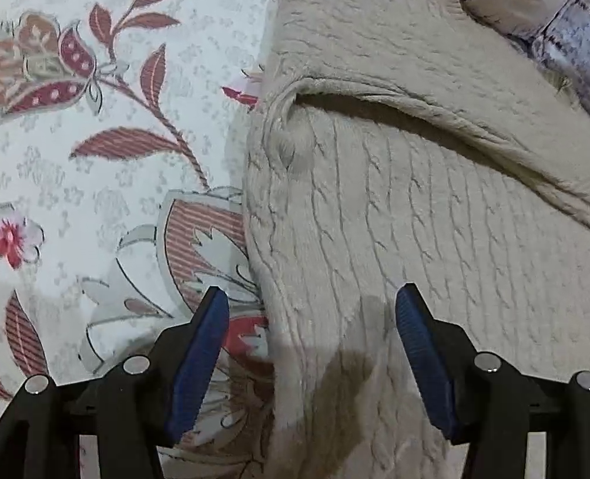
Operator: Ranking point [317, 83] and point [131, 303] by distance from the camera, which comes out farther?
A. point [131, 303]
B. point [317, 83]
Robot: B. point [317, 83]
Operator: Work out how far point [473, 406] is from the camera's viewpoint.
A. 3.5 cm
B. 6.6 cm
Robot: B. 6.6 cm
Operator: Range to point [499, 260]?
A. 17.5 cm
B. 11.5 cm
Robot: A. 17.5 cm
